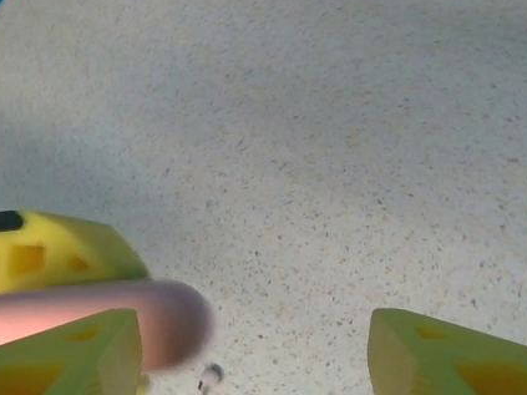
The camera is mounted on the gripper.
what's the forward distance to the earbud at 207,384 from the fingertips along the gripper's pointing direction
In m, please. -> approximately 0.227 m
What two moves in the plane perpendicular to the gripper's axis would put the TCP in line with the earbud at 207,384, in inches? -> left: 1.4 in / down: 12.0 in
